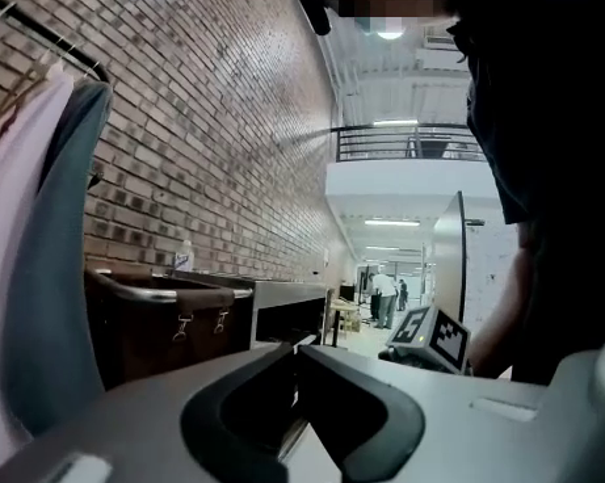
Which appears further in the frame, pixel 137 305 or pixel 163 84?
pixel 163 84

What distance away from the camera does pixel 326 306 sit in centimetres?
119.9

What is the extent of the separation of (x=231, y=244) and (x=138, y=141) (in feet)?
2.30

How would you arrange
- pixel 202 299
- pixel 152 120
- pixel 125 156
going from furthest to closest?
pixel 152 120 > pixel 125 156 > pixel 202 299

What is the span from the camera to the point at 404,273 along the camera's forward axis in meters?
5.15

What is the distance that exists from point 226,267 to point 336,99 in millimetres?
4576

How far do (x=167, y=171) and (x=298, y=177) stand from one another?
4.997 feet

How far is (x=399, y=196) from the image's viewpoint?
9.619 ft

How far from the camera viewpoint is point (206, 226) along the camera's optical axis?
2.996 feet

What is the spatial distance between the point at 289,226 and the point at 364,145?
257.0 centimetres

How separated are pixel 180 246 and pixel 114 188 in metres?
0.33

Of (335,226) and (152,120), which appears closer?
(152,120)

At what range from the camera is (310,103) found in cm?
238.1

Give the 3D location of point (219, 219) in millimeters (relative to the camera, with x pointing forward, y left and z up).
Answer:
(1000, 437, 118)

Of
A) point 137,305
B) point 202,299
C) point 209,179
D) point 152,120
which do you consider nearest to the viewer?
point 137,305

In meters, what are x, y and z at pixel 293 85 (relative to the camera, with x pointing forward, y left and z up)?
(1.846, 0.083, 1.683)

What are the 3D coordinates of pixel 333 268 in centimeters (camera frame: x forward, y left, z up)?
(428.1, -69.1, -58.6)

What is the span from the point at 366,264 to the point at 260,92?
506.0cm

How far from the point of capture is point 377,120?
4622 millimetres

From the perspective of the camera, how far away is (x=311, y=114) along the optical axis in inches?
96.88

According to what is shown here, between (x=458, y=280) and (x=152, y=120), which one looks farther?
(x=458, y=280)

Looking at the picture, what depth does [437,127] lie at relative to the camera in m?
2.97

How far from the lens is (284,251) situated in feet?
5.93
